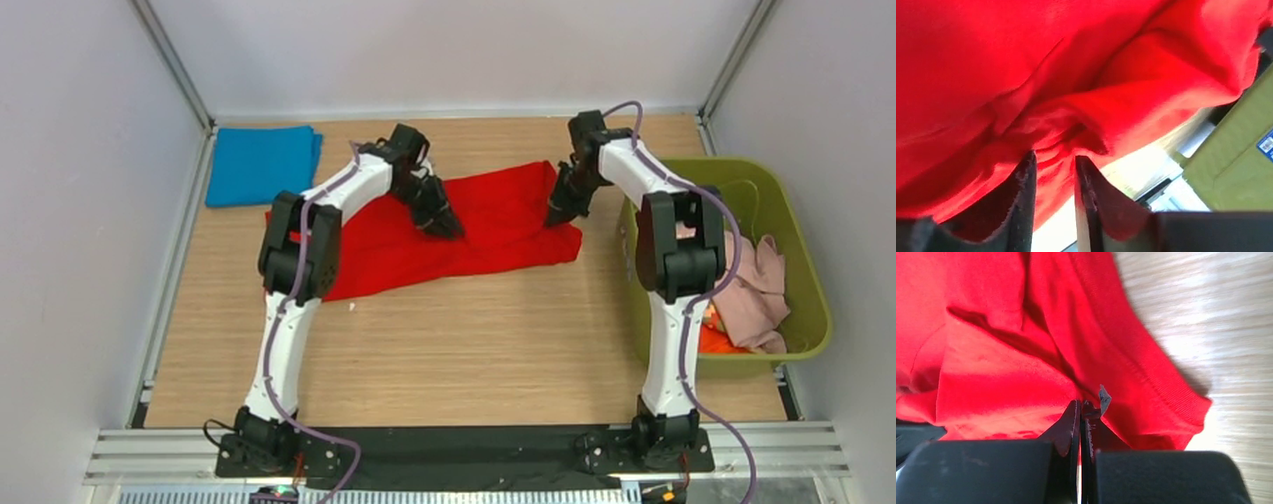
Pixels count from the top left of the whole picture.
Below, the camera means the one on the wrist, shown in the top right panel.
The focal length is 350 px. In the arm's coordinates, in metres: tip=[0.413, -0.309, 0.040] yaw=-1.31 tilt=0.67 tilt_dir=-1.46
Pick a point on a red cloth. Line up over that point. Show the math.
Red cloth: pixel (1046, 29)
Where the gripper would land: (1049, 144)
Error right in the picture ~ 0.005 m
Error up in the picture ~ 0.059 m
Picture right, in the arm's axes = (cos(yaw), sin(yaw)) = (cos(-1.31), sin(-1.31)) = (0.258, -0.966)
Picture up, in the arm's axes = (-sin(yaw), cos(yaw)) = (0.966, 0.258)
Move = error right * picture right + error up * picture up = 0.005 * (0.258, -0.966) + 0.059 * (0.966, 0.258) = (0.058, 0.010) m
Target = tip + move = (0.413, -0.309) + (0.058, 0.010) = (0.471, -0.299) m
Length of the move = sqrt(0.058**2 + 0.010**2) = 0.059 m
Lined up already (within 0.02 m)? 0.059 >= 0.02, so no
